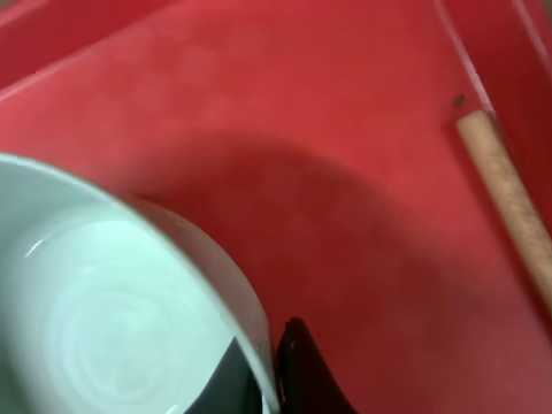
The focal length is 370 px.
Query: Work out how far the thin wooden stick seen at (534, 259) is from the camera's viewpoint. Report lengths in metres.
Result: about 0.103 metres
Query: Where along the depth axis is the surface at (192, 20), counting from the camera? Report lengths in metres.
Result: about 0.123 metres
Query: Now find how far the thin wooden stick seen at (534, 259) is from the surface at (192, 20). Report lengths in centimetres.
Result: about 12.7 centimetres
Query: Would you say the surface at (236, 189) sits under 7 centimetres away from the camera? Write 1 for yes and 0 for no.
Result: 0
